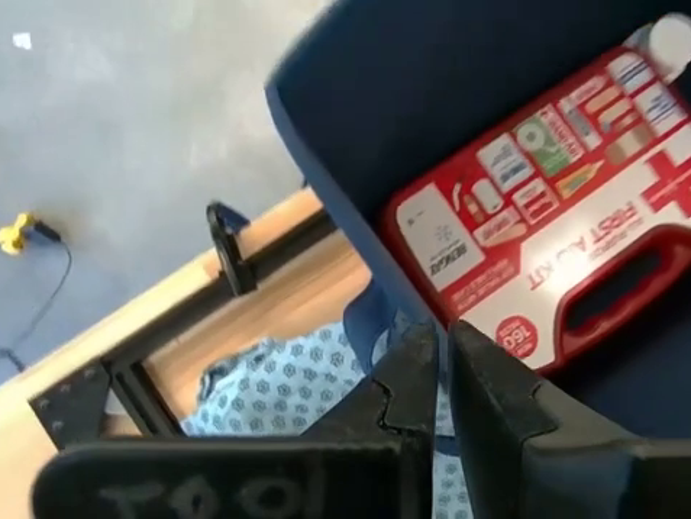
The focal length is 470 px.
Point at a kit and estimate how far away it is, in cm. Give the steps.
Position in the image: (561, 215)
Edges: (503, 122), (632, 315)
Span in the image = √((632 - 503)² + (315 - 122)²) = 232 px
Actual span ≈ 17.0 cm
Distance from the camera = focal length × actual span / span in the image = 470 × 17.0 / 232 = 34.4 cm
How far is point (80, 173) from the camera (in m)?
1.21
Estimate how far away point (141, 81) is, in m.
1.24
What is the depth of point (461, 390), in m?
0.09
